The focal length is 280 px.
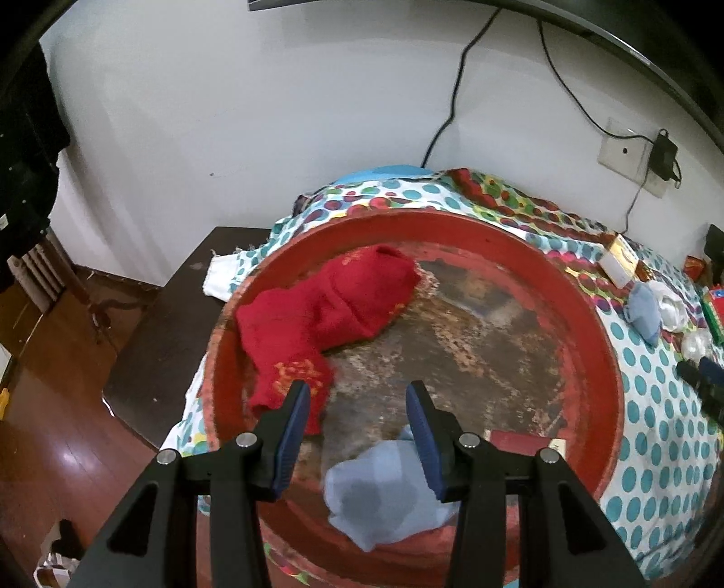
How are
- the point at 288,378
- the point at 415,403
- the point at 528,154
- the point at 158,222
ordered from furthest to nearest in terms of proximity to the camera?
the point at 158,222
the point at 528,154
the point at 288,378
the point at 415,403

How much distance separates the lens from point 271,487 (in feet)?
0.204

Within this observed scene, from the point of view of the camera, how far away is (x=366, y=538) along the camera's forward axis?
0.100 m

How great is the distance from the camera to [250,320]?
0.177 meters

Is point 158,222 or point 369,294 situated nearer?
point 369,294

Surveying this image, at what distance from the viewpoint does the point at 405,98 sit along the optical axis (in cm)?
31.0

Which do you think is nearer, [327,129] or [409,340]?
[409,340]

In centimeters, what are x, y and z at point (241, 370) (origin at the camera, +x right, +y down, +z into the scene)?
(-8.8, 4.4, 19.6)

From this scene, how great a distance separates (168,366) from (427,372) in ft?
1.309

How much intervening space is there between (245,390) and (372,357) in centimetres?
10.0

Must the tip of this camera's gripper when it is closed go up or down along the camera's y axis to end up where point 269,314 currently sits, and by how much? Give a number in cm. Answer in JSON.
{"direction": "up", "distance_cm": 3.3}

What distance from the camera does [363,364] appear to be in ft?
0.683

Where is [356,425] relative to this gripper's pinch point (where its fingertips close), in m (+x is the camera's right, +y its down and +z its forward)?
(-0.001, 0.042, 0.048)

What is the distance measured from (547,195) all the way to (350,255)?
372 millimetres

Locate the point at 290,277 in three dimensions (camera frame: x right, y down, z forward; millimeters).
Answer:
(-62, -32, 252)

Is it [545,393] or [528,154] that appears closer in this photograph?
[545,393]

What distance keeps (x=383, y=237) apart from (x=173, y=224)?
692 millimetres

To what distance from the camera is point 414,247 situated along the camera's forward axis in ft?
0.950

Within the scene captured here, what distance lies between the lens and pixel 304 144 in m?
0.408

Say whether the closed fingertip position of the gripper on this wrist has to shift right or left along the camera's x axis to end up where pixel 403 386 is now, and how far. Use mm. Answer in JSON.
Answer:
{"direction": "right", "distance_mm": 33}

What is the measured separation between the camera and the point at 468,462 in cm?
6.8

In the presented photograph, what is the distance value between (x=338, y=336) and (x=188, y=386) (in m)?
0.294

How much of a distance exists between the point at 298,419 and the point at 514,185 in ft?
1.472

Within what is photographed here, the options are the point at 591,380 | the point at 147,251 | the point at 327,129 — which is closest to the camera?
the point at 591,380

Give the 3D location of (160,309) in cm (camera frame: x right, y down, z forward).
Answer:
(-38.6, -0.6, 44.8)

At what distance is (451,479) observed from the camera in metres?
0.064

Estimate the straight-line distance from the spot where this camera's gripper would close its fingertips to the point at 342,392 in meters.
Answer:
0.069
